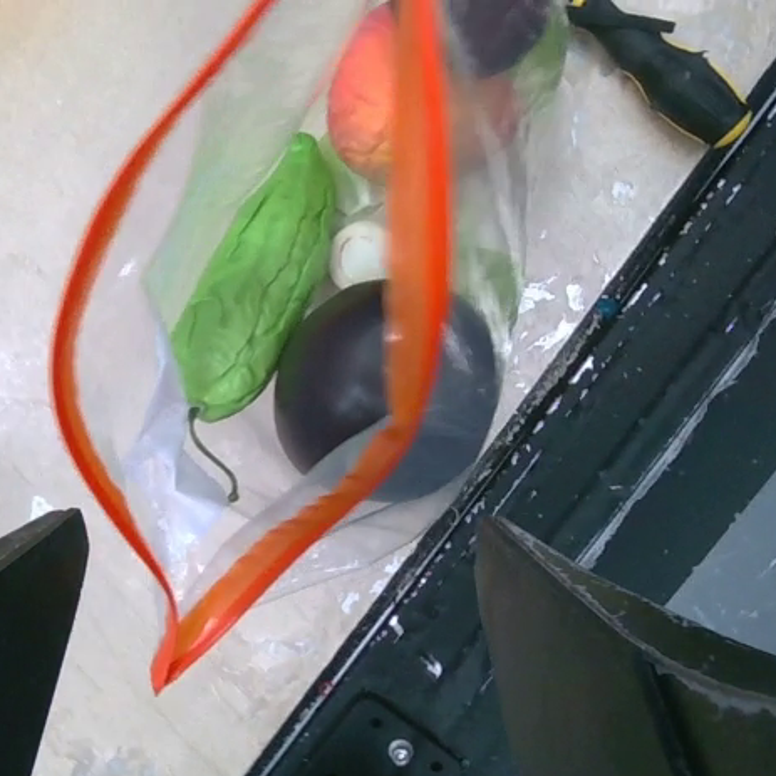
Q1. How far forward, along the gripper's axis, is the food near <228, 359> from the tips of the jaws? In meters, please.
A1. Roughly 0.104m ahead of the tips.

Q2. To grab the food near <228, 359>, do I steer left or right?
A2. That's left.

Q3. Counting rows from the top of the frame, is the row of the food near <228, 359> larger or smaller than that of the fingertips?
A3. The row number is smaller for the food near <228, 359>.

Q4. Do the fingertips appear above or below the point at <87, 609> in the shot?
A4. The fingertips appear above the point at <87, 609> in the shot.

